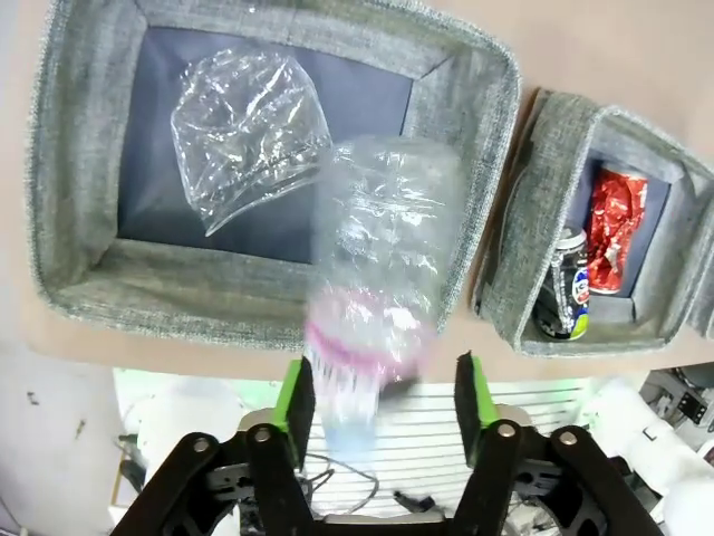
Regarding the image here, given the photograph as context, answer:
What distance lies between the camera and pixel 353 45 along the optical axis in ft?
0.836

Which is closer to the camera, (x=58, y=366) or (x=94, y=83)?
(x=94, y=83)

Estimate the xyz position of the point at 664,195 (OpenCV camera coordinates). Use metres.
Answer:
(0.363, -0.093, 0.383)

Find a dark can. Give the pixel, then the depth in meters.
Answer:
[568, 285], 0.342 meters

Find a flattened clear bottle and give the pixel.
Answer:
(388,223)

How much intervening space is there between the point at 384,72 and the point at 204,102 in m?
0.130

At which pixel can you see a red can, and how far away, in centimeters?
(614, 229), 34.1 centimeters

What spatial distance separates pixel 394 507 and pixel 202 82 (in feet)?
2.652

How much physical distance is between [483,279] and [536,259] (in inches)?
3.06

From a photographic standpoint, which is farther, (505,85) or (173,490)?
(505,85)

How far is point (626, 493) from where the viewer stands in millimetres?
73

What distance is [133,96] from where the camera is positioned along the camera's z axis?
0.785 ft

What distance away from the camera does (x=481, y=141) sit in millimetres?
242

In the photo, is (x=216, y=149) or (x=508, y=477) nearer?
(x=508, y=477)

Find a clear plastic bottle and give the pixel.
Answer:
(379,257)

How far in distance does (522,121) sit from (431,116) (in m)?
0.092

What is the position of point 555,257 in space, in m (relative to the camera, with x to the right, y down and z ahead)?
(0.167, -0.014, 0.323)

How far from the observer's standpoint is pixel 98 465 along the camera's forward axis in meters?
1.432

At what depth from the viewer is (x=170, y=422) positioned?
441mm

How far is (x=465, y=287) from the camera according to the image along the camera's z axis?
0.376 meters

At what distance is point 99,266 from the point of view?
0.891 feet
